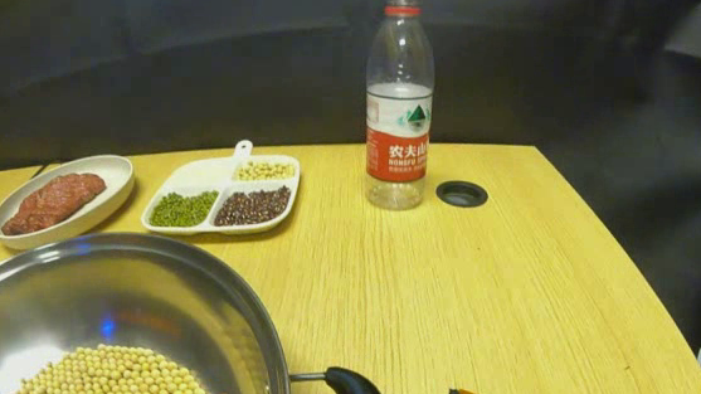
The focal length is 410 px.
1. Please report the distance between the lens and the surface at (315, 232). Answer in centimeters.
36.7 centimeters
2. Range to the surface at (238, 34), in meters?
0.483 meters
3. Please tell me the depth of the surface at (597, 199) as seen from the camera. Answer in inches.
20.9 inches
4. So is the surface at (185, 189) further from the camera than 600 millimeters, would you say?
no
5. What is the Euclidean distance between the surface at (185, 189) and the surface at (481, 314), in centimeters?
34.0 centimeters
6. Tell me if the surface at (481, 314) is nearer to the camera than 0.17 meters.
no
